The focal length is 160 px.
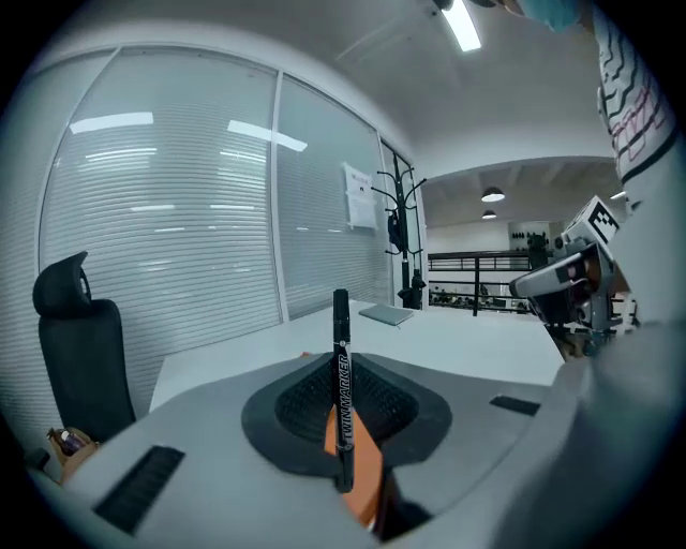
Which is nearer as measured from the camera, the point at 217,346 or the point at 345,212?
the point at 217,346

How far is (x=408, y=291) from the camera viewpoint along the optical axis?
1.06 meters

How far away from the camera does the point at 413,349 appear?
44.6 centimetres

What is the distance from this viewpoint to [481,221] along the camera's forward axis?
3.54 metres

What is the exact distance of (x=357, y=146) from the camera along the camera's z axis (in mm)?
1164

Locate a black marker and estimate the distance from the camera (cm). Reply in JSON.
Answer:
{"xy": [340, 377], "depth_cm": 9.5}

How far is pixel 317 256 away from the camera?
92.1 centimetres

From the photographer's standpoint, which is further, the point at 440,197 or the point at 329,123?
the point at 440,197

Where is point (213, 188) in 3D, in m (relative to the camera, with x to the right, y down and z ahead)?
(-0.533, -0.357, 0.519)

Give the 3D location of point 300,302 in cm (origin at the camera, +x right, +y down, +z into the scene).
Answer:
(-22.4, 15.5, 84.5)

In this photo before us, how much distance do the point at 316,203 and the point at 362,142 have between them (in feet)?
2.96

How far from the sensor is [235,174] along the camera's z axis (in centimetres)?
57.5

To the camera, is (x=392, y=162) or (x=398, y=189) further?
(x=392, y=162)

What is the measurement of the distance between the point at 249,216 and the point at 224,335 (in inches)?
20.68

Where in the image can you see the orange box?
(361,476)

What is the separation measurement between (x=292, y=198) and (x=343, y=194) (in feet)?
1.35

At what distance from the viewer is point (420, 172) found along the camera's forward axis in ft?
6.94

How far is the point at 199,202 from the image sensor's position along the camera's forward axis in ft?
1.60

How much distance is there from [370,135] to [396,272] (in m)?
1.41
